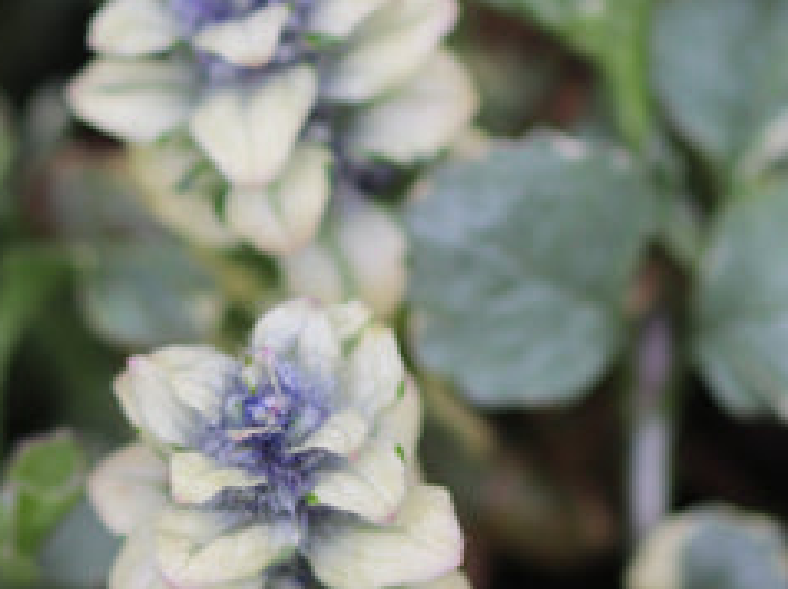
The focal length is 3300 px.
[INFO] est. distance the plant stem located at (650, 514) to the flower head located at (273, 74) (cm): 7.8
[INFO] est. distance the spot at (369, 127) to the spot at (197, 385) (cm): 4.4
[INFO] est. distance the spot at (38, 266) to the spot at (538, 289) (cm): 6.1
